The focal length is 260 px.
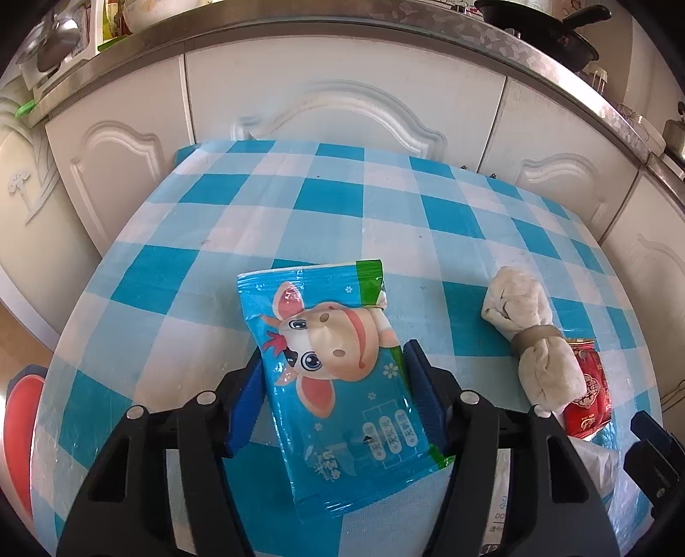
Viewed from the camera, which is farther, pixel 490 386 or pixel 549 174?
pixel 549 174

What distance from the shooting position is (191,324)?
131 millimetres

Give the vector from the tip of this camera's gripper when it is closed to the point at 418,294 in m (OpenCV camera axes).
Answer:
(0.051, -0.026, 0.030)

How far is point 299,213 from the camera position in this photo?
0.659ft

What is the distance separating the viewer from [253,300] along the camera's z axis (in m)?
0.121

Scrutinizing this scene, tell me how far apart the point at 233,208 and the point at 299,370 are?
0.153 meters

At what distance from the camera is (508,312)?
5.08 inches

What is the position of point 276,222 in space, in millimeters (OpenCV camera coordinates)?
(-47, -44, 192)

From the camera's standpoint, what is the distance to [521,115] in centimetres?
23.8

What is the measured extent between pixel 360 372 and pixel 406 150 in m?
0.301

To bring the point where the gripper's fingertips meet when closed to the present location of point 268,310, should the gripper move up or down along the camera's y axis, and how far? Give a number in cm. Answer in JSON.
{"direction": "up", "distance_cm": 2.0}

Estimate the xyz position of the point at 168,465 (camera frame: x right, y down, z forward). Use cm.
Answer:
(-8.0, 8.7, 8.0)

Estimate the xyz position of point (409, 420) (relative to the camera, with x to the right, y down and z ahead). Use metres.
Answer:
(0.030, 0.058, 0.095)

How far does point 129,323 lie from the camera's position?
123mm

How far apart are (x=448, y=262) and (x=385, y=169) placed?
0.142m

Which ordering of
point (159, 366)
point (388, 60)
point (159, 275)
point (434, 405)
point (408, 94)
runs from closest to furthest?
point (434, 405) → point (159, 366) → point (159, 275) → point (388, 60) → point (408, 94)

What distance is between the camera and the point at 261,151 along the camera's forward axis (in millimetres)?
277

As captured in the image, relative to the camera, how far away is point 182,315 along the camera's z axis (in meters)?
0.133

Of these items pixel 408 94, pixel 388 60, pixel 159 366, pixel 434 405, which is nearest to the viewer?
pixel 434 405

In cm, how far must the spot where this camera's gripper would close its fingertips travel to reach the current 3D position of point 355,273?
3.9

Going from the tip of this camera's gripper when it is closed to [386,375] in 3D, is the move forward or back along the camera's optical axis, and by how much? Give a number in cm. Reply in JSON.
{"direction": "back", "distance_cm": 2.4}

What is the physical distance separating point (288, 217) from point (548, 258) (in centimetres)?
25.7

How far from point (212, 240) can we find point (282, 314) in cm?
9.5

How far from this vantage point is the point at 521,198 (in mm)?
285

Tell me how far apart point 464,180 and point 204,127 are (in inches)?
13.78

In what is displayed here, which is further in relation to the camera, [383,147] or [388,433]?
[383,147]

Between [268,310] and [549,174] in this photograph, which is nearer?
[268,310]
